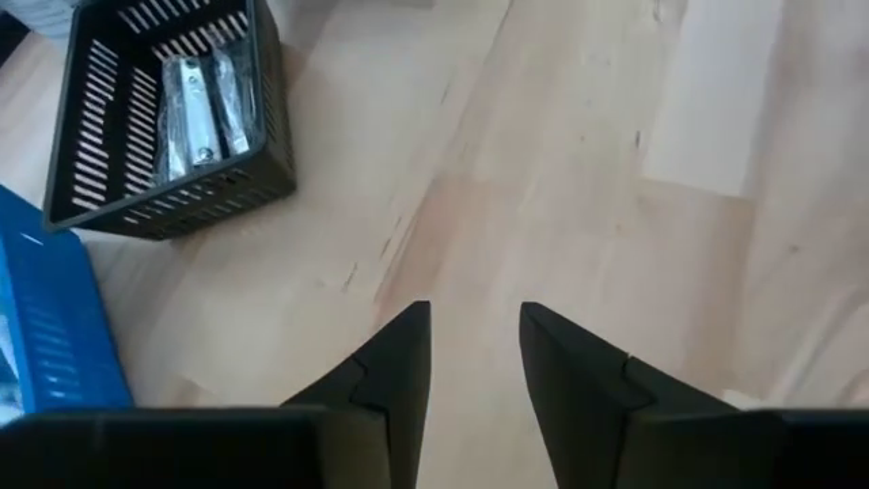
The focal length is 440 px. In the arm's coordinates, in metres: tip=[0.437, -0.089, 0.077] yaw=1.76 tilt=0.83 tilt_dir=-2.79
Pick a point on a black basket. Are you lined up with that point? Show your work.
Black basket: at (118, 124)
Going straight down, the gripper lands at: (498, 380)
Error right in the picture ≈ -0.203 m
Error up in the picture ≈ 0.143 m
Picture right, in the arm's axes = (cos(yaw), sin(yaw)) = (cos(1.76), sin(1.76)) = (-0.188, 0.982)
Picture up, in the arm's axes = (-sin(yaw), cos(yaw)) = (-0.982, -0.188)
Move = error right × picture right + error up × picture up = -0.203 × (-0.188, 0.982) + 0.143 × (-0.982, -0.188) = (-0.102, -0.226) m
Goal = tip + move = (0.437, -0.089) + (-0.102, -0.226) = (0.335, -0.315) m
Length of the move = √((-0.102)² + (-0.226)²) = 0.248 m
Lined up (within 0.02 m)? 0.248 ≥ 0.02, so no
